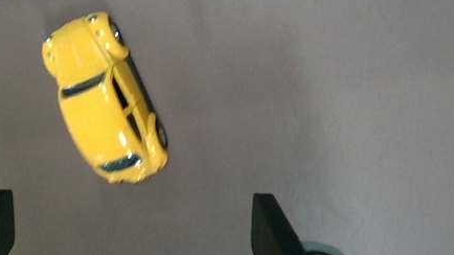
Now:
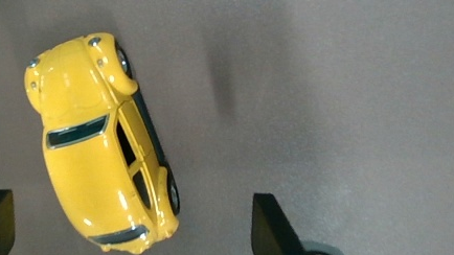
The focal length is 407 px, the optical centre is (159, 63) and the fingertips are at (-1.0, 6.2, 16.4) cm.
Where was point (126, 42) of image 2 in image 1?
[117, 18]
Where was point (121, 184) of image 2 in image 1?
[118, 122]
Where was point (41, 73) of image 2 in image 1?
[54, 46]
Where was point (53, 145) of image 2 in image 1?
[66, 97]
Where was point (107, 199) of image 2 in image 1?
[107, 134]
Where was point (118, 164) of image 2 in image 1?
[115, 107]
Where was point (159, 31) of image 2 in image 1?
[142, 8]
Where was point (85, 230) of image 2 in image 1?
[93, 160]
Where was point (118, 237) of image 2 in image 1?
[118, 165]
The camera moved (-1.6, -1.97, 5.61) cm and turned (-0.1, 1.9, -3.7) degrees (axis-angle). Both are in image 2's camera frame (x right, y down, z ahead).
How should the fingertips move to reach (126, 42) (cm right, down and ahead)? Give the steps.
Same point in image 1: (117, 18)
Lens distortion: small
Corrected for the turn = (117, 18) rotated by (0.1, -1.9, 3.7) degrees = (106, 14)
Parallax in y = 14 - 42 = -28 px
Pixels from centre = 14 - 63 = -49 px
Depth = (focal length × move down - pixels from centre × move ahead) / parallax = (407 × (-1.97) - (-49) × 5.61) / (-28) = (-801.79 - (-274.89)) / (-28) = -526.9 / (-28) = 18.8 cm
Right of the camera = (x - centre x) × depth / focal length = (126 - 159) × 18.8 / 407 = -1.5 cm
Down from the camera = (y - centre y) × depth / focal length = (42 - 63) × 18.8 / 407 = -1.0 cm
Offset = (right, down, depth) - fingertips = (-1.5, -1.0, 18.8) - (-1.0, 6.2, 16.4) = (-0.5, -7.2, 2.4) cm
Is that point where the fingertips would close? no
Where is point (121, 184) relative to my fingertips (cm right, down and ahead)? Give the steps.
Same point in image 1: (118, 122)
Lens distortion: small
Corrected for the turn = (118, 122) rotated by (0.1, -1.9, 3.7) degrees = (101, 118)
Parallax in y = 118 - 184 = -66 px
Pixels from centre = 118 - 63 = 55 px
Depth = (focal length × move down - pixels from centre × move ahead) / parallax = (407 × (-1.97) - 55 × 5.61) / (-66) = (-801.79 - 308.55) / (-66) = -1110.34 / (-66) = 16.8 cm
Right of the camera = (x - centre x) × depth / focal length = (121 - 159) × 16.8 / 407 = -1.6 cm
Down from the camera = (y - centre y) × depth / focal length = (184 - 63) × 16.8 / 407 = 5.0 cm
Offset = (right, down, depth) - fingertips = (-1.6, 5.0, 16.8) - (-1.0, 6.2, 16.4) = (-0.6, -1.2, 0.4) cm
Is that point where the fingertips would close? maybe
